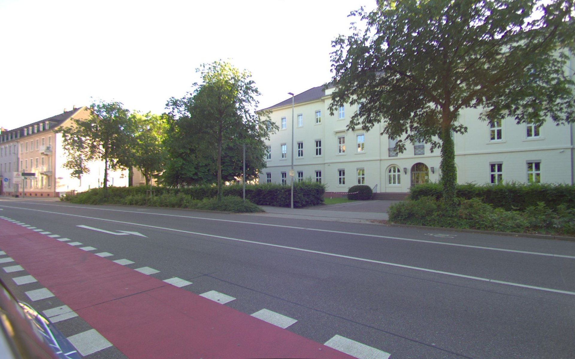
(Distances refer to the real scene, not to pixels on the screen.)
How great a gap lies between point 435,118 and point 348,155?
23639 mm

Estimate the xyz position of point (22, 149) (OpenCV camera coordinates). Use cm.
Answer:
(-5280, -578, 6054)

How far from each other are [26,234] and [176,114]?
41.2ft

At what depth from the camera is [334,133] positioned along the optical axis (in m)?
38.1

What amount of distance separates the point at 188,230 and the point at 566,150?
2975cm

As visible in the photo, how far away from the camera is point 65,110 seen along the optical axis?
2446 inches

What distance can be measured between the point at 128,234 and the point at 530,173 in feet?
101

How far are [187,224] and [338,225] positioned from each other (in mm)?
6267

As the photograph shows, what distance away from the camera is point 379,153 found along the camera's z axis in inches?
1353

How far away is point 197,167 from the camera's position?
33256 mm

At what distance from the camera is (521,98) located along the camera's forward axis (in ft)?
32.9

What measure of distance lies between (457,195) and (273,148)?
3530 cm

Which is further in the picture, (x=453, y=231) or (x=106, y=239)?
(x=453, y=231)

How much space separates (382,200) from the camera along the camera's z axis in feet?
101

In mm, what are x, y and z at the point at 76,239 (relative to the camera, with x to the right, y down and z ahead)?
(-5891, 1692, 8540)

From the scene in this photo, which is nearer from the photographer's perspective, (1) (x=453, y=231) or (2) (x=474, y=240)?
(2) (x=474, y=240)

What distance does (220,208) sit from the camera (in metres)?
19.2

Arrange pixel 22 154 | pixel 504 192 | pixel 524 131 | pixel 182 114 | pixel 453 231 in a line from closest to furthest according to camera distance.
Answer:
pixel 453 231 → pixel 504 192 → pixel 182 114 → pixel 524 131 → pixel 22 154

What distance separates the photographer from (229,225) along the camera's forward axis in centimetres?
1203

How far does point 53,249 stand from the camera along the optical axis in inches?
282

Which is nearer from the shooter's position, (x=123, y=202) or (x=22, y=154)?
(x=123, y=202)

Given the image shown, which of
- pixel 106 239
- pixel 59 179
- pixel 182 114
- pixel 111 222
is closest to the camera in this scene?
pixel 106 239

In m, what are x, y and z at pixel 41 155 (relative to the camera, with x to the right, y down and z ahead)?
(-41.93, -3.89, 51.96)
